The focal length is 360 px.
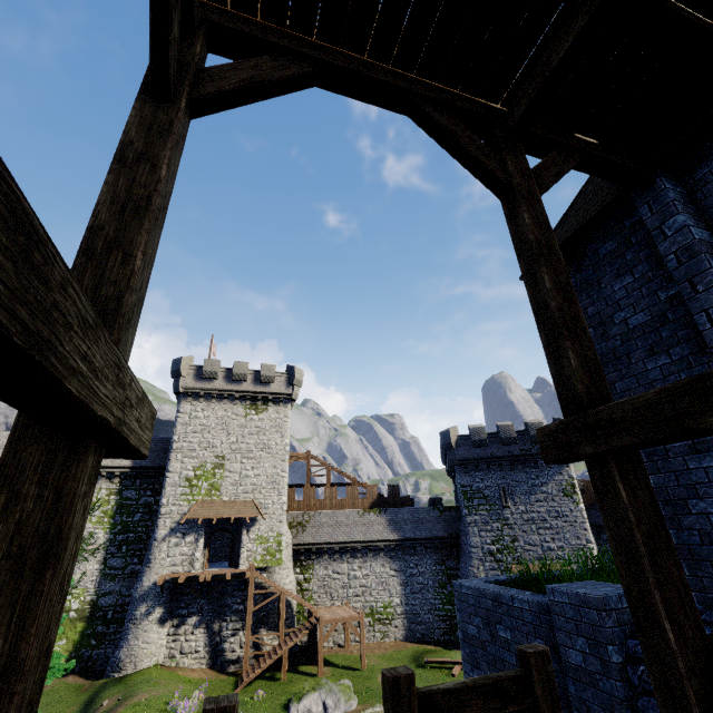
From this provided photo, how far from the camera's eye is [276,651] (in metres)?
23.6

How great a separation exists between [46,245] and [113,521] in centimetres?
3633

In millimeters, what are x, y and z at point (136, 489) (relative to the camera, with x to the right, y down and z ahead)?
(-18660, 11291, 30234)

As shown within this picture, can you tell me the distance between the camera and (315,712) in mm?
19250

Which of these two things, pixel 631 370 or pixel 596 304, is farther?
pixel 596 304

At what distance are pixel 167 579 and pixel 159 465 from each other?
9.12 m

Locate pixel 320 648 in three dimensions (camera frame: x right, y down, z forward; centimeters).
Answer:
(-242, 1953, 2381)

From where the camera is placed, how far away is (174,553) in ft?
88.0

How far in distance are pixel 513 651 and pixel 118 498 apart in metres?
32.9

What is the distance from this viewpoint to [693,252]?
4809 millimetres

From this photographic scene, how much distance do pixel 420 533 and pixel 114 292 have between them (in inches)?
1376

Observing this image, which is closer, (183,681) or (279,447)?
(183,681)

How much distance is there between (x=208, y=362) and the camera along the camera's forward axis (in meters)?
32.6

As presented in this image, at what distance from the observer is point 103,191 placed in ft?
7.98

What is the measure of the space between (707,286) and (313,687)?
26477 mm

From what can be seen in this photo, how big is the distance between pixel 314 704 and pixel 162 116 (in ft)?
88.0

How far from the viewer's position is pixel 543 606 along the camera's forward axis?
238 inches

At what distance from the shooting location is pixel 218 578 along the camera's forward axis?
27125 millimetres

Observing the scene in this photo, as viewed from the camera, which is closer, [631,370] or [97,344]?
[97,344]

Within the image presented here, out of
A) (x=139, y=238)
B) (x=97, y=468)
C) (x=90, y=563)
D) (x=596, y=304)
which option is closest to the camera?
(x=97, y=468)

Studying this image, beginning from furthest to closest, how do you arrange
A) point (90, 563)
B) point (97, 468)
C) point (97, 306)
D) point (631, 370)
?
point (90, 563)
point (631, 370)
point (97, 306)
point (97, 468)

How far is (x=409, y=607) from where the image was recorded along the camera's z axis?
30.2m

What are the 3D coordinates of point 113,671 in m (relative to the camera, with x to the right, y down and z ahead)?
(-15.88, 20.53, 23.25)
